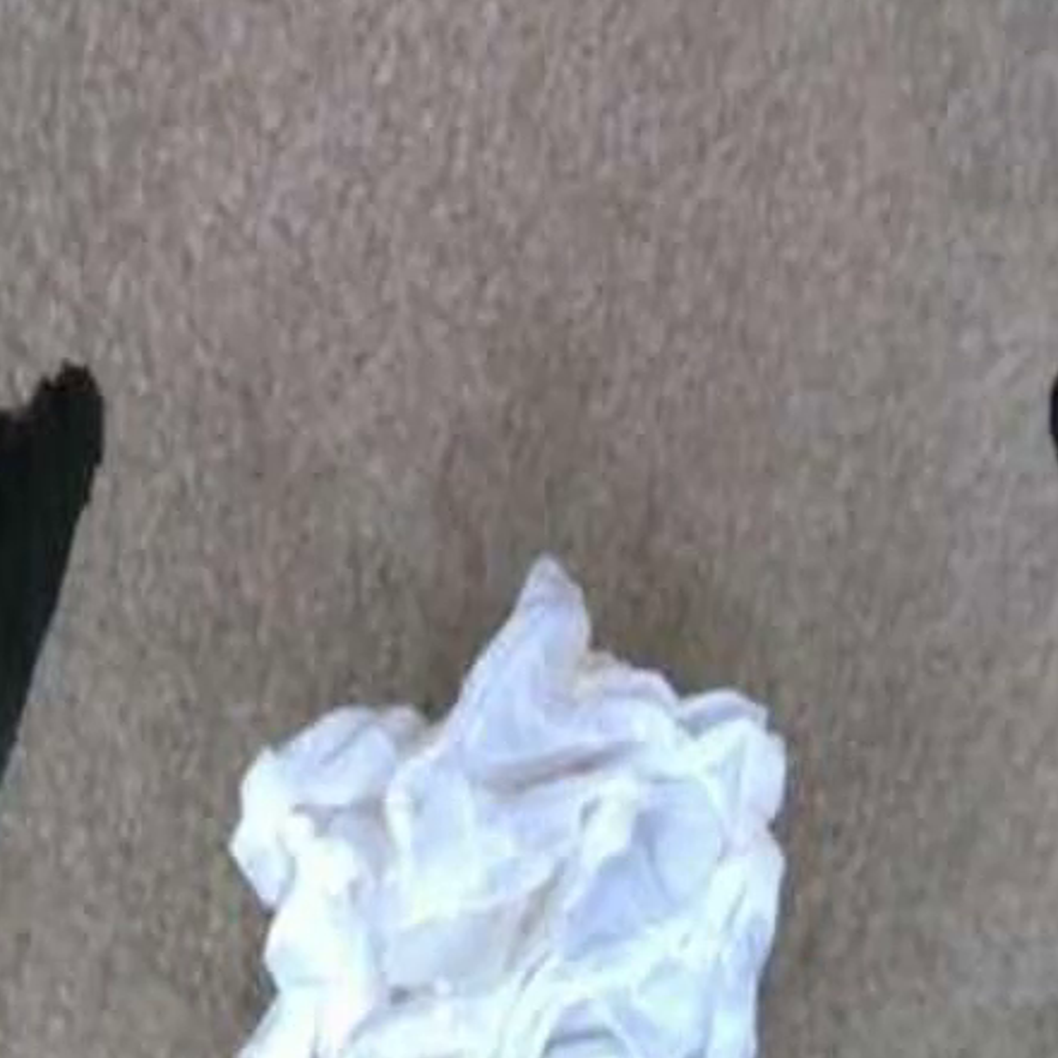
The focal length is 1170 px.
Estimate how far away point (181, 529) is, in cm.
18.6
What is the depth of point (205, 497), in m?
0.19
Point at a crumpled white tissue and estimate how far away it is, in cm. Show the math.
Location: (514, 896)
Edge pixels: (232, 857), (781, 888)
Apparent size = sqrt((781 - 232)^2 + (888 - 857)^2) = 550 px
Actual size ≈ 8.3 cm
Depth = focal length * actual size / apparent size = 1170 * 8.3 / 550 = 17.7 cm
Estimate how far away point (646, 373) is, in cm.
19.2
